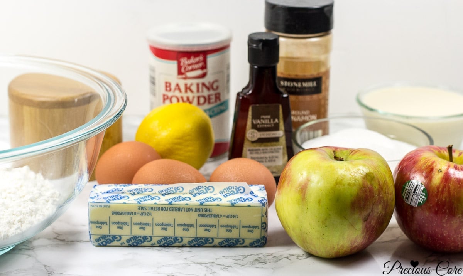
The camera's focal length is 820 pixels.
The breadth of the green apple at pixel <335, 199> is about 8 cm.
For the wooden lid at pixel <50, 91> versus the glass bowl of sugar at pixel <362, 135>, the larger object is the glass bowl of sugar.
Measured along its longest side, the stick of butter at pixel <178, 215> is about 12 cm.
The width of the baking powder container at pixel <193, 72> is 7 cm.
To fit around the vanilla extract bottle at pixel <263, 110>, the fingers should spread 4 cm.
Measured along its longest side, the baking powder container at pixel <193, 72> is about 12 cm.
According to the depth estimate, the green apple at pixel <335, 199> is 54 cm from the camera.
